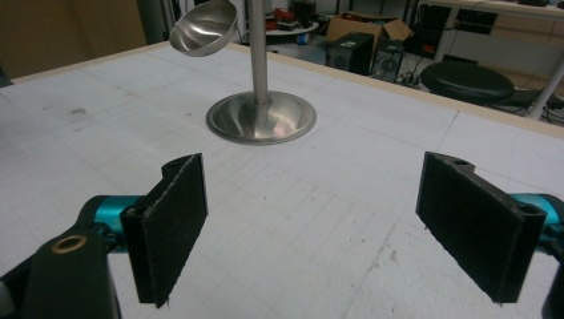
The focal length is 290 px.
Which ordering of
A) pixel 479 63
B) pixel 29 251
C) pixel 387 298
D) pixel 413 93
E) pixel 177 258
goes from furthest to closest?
1. pixel 479 63
2. pixel 413 93
3. pixel 29 251
4. pixel 387 298
5. pixel 177 258

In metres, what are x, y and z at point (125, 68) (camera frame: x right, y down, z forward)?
(-0.292, -0.170, 0.538)

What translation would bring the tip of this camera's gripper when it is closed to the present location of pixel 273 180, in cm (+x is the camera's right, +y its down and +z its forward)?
(-1.7, 1.4, 17.7)

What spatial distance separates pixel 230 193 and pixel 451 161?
0.213m

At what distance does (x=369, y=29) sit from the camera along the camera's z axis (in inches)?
96.00

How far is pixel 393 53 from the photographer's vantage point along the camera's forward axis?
1.667 meters

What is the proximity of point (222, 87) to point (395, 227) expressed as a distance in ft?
1.137

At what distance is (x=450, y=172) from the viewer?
85 millimetres

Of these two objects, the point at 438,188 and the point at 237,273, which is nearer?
the point at 438,188

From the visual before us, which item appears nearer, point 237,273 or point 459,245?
point 459,245

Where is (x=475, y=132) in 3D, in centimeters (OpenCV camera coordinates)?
(24.7, -3.4, 36.6)

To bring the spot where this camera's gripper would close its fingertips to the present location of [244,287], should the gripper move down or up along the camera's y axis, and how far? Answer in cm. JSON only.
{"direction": "down", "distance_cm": 8.2}

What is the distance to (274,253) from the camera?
0.726ft

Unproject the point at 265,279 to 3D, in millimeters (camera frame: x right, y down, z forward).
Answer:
(-11, 86, 204)

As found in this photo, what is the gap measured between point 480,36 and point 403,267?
6.441 ft

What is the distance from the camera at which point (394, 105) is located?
0.422 metres

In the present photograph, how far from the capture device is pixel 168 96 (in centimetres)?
44.2

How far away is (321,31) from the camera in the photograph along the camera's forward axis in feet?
10.465

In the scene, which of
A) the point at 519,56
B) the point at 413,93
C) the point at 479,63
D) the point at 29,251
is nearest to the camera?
the point at 29,251

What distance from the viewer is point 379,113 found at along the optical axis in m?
0.404

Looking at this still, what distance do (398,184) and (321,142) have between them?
0.325 ft

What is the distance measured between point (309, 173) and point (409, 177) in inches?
4.00

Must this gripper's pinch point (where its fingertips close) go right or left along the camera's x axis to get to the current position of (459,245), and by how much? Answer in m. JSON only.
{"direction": "right", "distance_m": 0.041}

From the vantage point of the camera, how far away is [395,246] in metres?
0.228

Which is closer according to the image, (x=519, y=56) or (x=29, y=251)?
(x=29, y=251)

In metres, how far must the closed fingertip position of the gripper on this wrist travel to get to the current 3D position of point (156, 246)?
0.061

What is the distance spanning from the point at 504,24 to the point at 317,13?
2.119 metres
